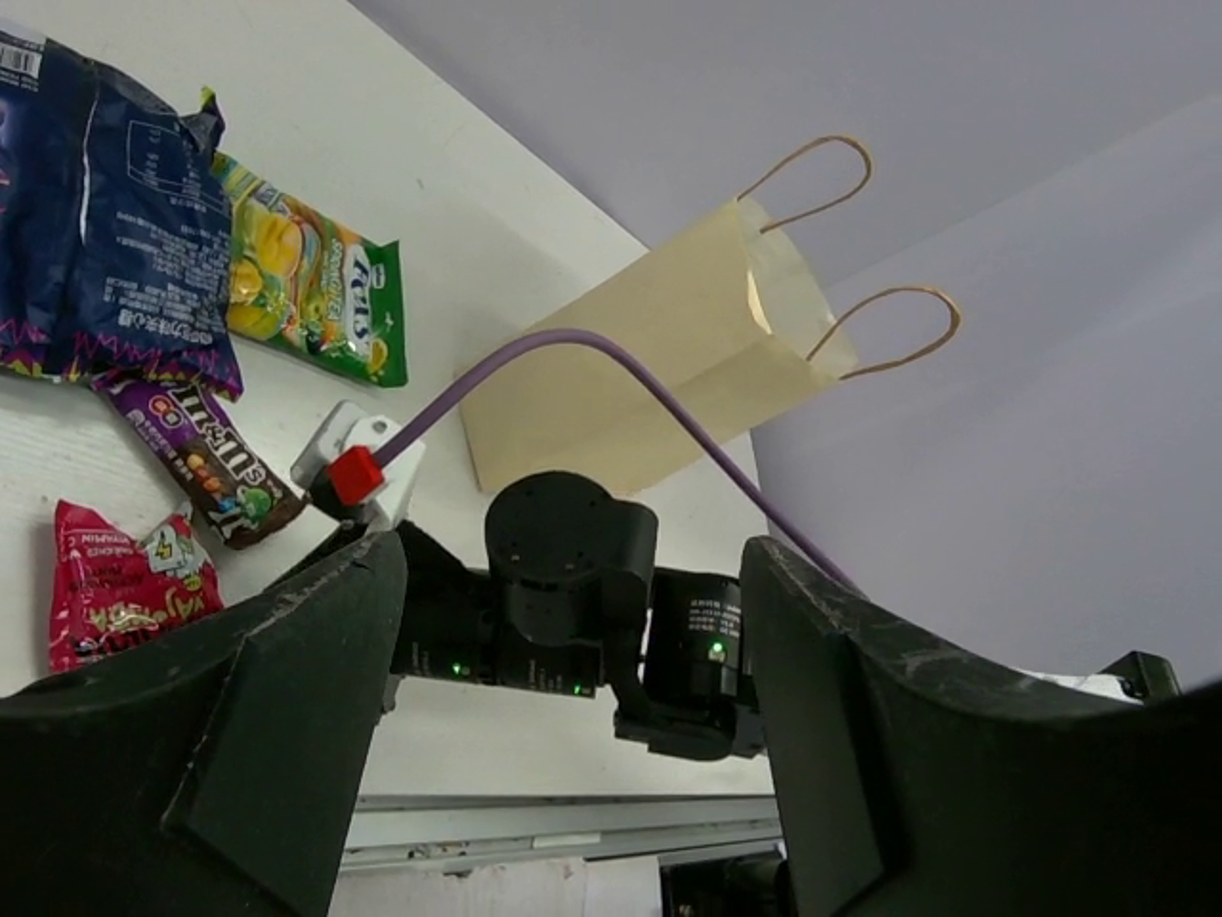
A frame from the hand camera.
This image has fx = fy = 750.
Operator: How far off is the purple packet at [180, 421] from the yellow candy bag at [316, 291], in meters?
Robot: Roughly 0.141 meters.
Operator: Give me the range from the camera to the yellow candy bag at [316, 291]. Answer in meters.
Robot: Roughly 0.518 meters.
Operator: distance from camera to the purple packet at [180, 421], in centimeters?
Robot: Roughly 42.4 centimeters.
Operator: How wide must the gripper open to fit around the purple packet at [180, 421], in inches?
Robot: Roughly 1.8 inches.
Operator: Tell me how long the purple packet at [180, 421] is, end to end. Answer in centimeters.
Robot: Roughly 11.0 centimeters.
